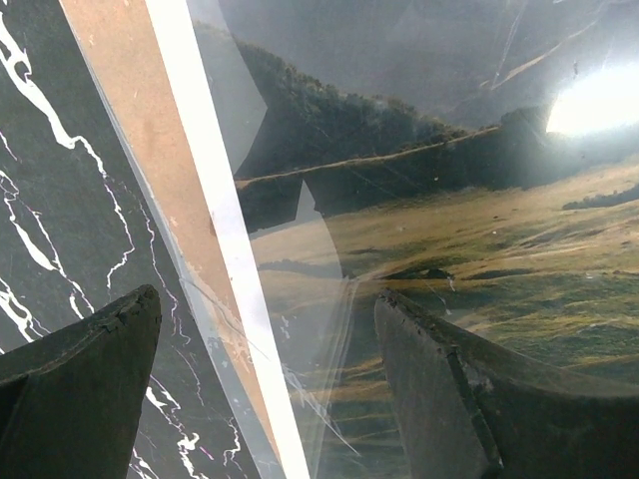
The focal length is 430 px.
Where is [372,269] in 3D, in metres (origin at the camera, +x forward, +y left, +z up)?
(0.149, -0.018, -0.010)

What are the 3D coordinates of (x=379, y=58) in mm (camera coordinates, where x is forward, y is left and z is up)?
(116, -16, 48)

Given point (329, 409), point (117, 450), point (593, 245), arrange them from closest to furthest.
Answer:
point (117, 450)
point (593, 245)
point (329, 409)

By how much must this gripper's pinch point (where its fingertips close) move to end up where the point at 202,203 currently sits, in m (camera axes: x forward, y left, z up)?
(0.004, 0.024, 0.032)

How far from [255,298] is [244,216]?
3.7 cm

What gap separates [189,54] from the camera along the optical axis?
0.13 metres

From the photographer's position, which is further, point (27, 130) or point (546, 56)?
point (27, 130)

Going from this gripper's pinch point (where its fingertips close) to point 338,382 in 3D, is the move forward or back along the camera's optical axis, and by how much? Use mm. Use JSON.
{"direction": "forward", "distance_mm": 33}

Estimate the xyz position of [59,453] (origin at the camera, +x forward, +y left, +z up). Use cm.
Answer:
(7.4, 4.8, -4.0)

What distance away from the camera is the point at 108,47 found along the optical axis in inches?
5.17

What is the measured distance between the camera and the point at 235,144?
138 millimetres

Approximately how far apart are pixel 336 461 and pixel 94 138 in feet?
0.59

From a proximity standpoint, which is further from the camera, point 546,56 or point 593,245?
point 593,245

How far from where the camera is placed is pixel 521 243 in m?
0.13

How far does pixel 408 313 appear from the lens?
4.62 inches

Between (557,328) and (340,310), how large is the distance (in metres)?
0.07

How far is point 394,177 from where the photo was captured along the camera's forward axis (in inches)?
5.19

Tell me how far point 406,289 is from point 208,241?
74mm

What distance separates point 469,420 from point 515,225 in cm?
6.8

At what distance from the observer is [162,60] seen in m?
0.13

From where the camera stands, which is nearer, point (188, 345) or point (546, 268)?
point (546, 268)

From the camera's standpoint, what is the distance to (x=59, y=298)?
208 mm

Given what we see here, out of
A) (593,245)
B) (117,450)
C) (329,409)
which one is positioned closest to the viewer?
(117,450)

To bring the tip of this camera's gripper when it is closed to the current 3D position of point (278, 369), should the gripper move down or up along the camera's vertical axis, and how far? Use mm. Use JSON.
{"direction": "down", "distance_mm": 37}

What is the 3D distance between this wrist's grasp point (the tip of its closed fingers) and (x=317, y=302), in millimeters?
23

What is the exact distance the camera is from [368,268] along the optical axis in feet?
0.49

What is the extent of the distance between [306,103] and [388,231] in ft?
0.15
